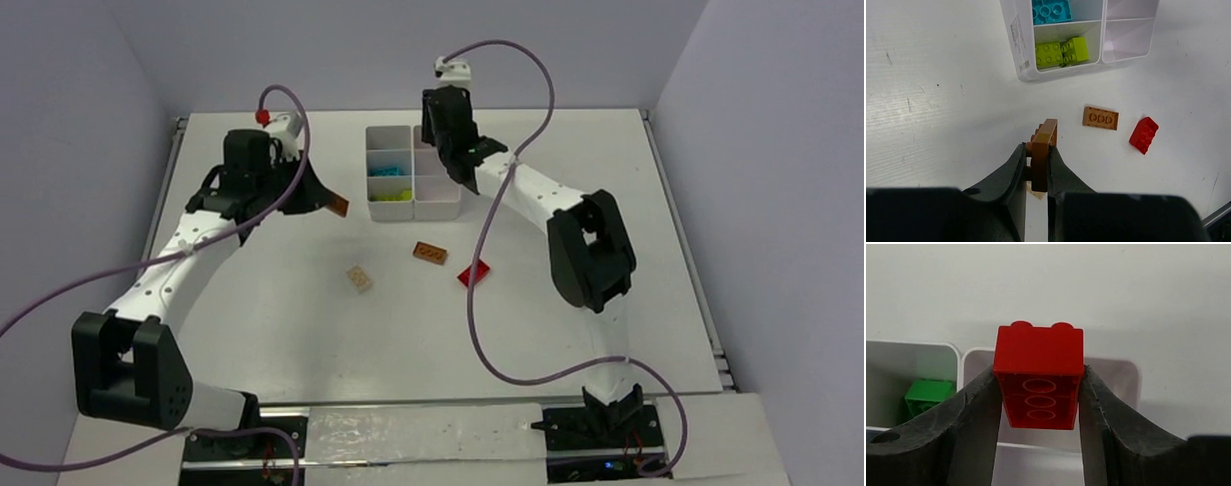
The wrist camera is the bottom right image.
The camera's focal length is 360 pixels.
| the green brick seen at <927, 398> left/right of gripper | left |
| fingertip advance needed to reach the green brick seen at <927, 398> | 1.9 inches |
